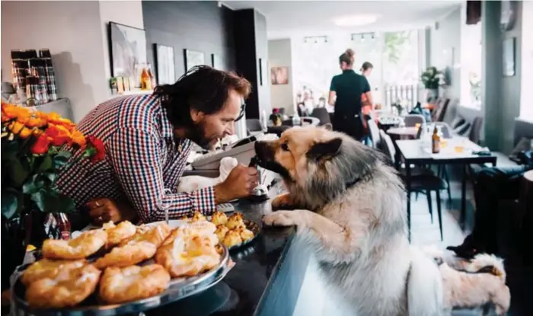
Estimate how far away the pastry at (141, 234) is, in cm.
102.4
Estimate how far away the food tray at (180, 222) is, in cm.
143.2
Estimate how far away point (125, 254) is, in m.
0.908
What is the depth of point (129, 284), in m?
0.822
